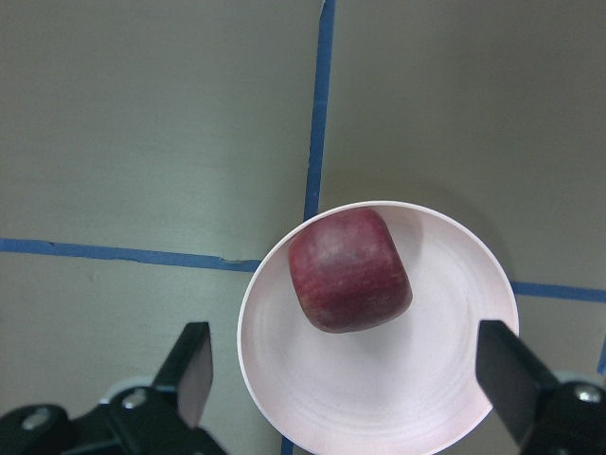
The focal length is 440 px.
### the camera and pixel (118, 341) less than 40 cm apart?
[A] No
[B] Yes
B

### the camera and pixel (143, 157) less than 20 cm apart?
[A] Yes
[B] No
B

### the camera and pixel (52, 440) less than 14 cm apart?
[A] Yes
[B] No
A

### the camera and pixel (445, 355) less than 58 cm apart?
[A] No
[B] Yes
B

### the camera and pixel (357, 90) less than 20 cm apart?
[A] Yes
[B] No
B

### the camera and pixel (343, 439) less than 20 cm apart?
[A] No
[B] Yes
A

